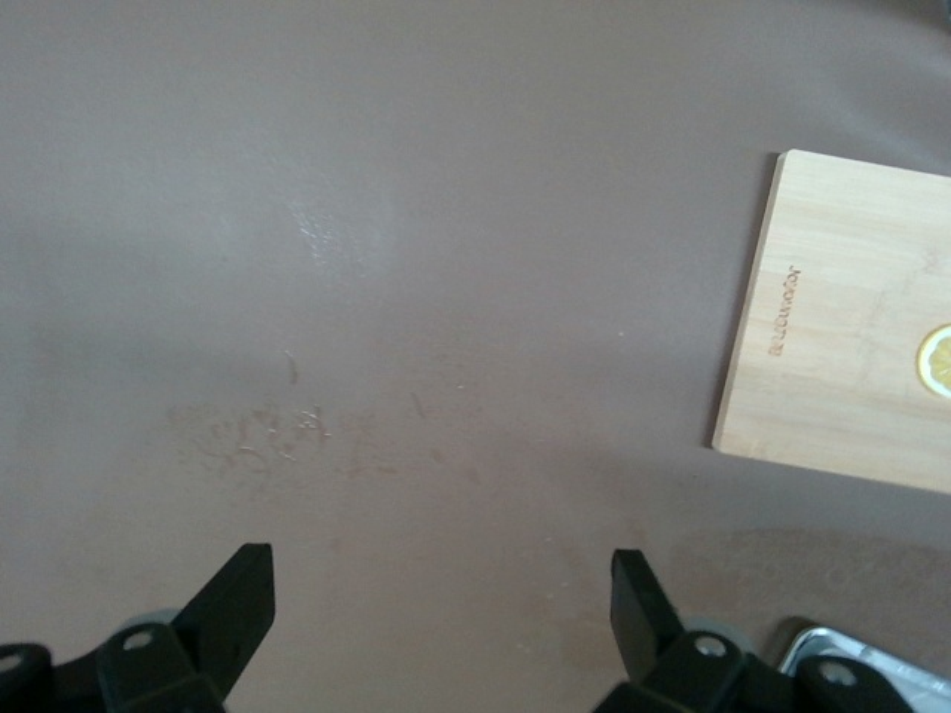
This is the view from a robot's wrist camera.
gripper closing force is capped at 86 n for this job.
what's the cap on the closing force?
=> the closing force is capped at 86 n.
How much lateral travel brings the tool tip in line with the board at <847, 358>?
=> right by 301 millimetres
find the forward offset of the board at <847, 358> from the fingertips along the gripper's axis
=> approx. 293 millimetres
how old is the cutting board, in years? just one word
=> unknown
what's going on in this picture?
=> two black gripper fingers are over a stained greyish surface, with a light wooden board holding a lemon slice on the right and a shiny silver item in the bottom right corner.
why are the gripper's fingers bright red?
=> they're not, they're black
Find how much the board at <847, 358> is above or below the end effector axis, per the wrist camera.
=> up by 40 millimetres
